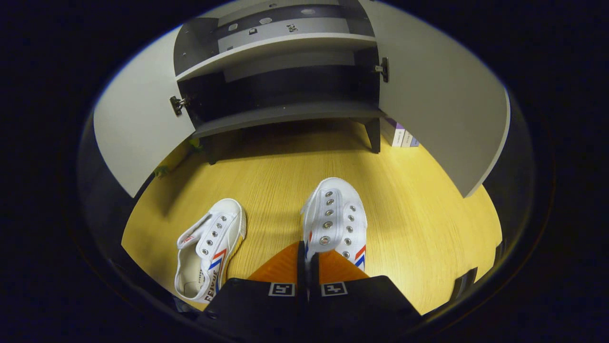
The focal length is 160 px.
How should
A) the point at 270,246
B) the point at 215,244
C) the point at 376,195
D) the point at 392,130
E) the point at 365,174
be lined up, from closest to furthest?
1. the point at 215,244
2. the point at 270,246
3. the point at 376,195
4. the point at 365,174
5. the point at 392,130

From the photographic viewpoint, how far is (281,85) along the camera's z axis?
49.8 cm

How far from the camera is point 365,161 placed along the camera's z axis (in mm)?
343

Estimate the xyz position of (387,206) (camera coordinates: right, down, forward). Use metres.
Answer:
(0.153, 0.066, 0.246)

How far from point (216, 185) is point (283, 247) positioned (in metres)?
0.246

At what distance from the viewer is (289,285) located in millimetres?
67

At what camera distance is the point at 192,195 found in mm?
314

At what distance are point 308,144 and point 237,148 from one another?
0.760 feet

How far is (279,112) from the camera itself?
308 mm

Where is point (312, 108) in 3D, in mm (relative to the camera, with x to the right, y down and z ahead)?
(16, -169, 306)

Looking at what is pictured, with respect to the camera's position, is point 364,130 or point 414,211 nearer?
point 414,211

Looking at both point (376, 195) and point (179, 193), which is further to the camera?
point (179, 193)

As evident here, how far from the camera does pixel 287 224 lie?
0.805 ft

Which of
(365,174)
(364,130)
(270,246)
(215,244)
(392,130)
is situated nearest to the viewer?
(215,244)

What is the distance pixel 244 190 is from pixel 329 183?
0.203 m

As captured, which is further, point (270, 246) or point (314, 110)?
point (314, 110)

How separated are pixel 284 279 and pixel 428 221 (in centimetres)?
27.9

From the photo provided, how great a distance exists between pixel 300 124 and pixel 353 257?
1.653ft

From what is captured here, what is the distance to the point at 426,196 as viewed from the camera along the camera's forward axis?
244 mm

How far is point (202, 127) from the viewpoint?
0.328 metres

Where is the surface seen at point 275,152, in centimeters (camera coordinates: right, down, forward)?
(-8.0, -7.1, 40.5)

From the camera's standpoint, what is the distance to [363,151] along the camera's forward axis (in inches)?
14.56

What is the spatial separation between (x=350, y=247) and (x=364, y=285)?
0.072 meters
